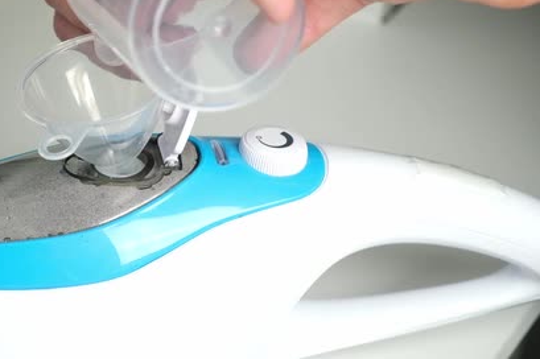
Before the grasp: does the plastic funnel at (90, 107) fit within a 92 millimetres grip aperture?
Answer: Yes
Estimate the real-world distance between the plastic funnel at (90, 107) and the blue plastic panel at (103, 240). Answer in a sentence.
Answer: Taking depth into account, the plastic funnel at (90, 107) and the blue plastic panel at (103, 240) are 74 millimetres apart.
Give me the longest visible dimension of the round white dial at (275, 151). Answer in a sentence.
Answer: The longest side of the round white dial at (275, 151) is approximately 33 millimetres.
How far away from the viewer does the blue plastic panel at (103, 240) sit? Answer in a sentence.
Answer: In camera coordinates, the blue plastic panel at (103, 240) has a depth of 639 millimetres.
